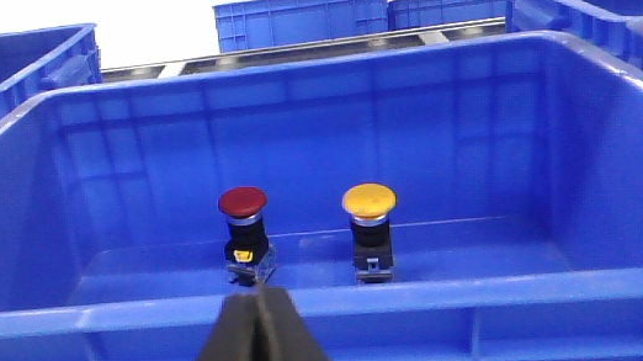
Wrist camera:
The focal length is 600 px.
<question>If the robot visits the yellow button at pixel (370, 200) first and then the red button at pixel (242, 202), which way does it travel between them, right or left?
[a] right
[b] left</question>
<answer>b</answer>
<question>If the image were rotated 180 degrees, which side of the red button at pixel (242, 202) would the yellow button at pixel (370, 200) be on, right or left?
[a] right
[b] left</question>
<answer>b</answer>
<question>Rotate the picture 90 degrees anticlockwise: which edge, top or bottom, is the blue box at pixel (0, 335) now closer to?
[a] top
[b] bottom</question>
<answer>b</answer>
<question>If I flick the blue box at pixel (0, 335) sideways toward whichever left-or-right border of the image is farthest, does it go right or left?
[a] left
[b] right</question>
<answer>b</answer>
